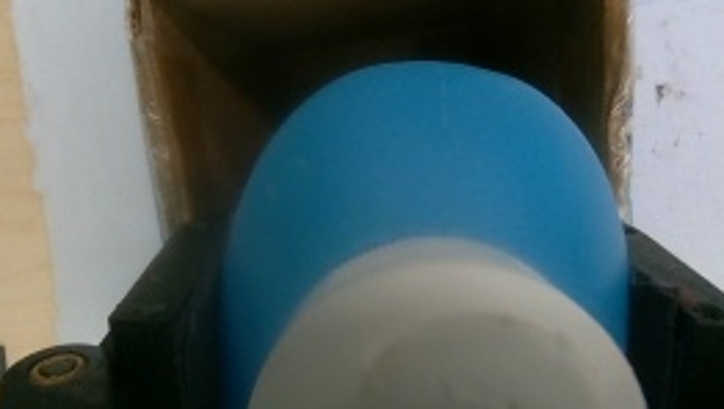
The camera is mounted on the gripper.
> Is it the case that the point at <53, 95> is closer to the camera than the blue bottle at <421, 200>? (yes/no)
no
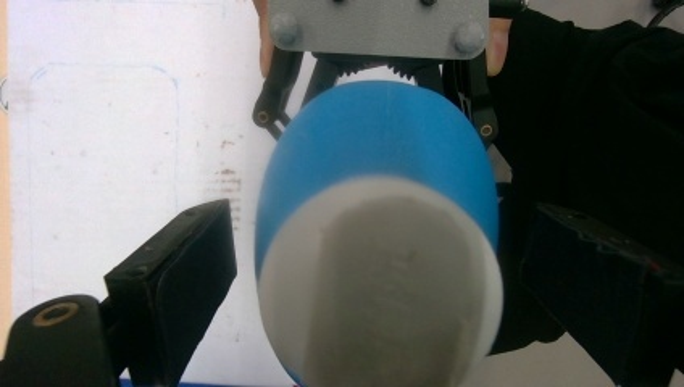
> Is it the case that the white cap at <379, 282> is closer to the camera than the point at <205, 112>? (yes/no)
yes
